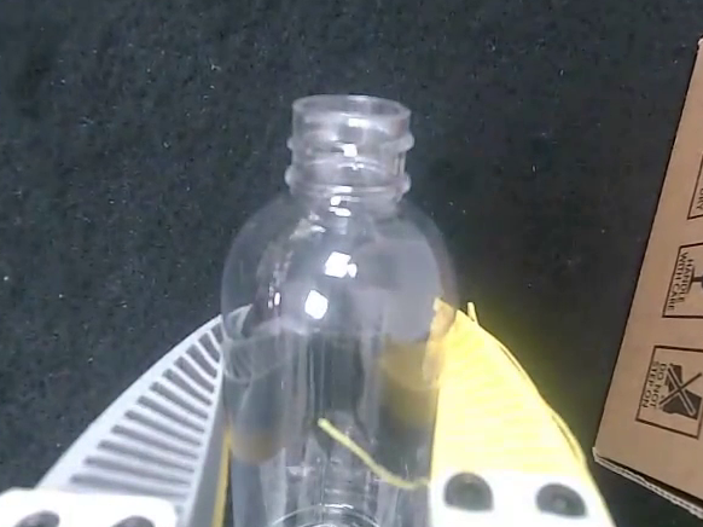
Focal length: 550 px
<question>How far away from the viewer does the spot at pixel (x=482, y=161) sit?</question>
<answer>About 17.3 centimeters</answer>
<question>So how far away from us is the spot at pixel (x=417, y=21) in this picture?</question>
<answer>About 17.3 centimeters</answer>
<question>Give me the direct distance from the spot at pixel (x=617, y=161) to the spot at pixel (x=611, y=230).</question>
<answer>About 2.3 centimeters</answer>
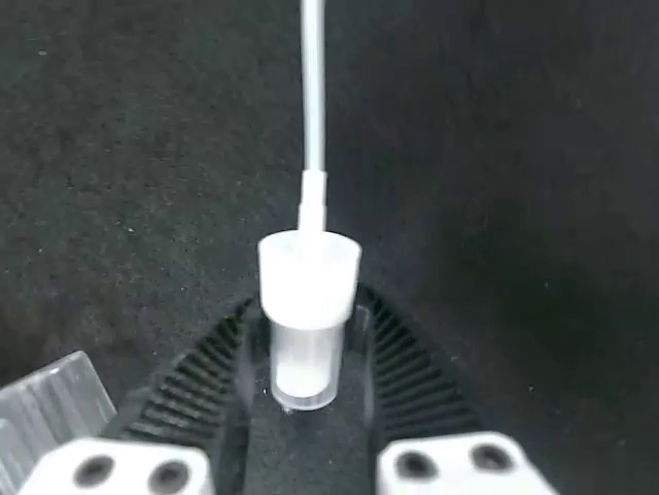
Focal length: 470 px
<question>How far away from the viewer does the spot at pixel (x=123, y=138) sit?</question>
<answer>About 18.6 centimeters</answer>
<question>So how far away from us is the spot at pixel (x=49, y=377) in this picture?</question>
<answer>About 17.7 centimeters</answer>
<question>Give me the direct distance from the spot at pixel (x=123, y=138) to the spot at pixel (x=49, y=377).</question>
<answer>About 9.6 centimeters</answer>
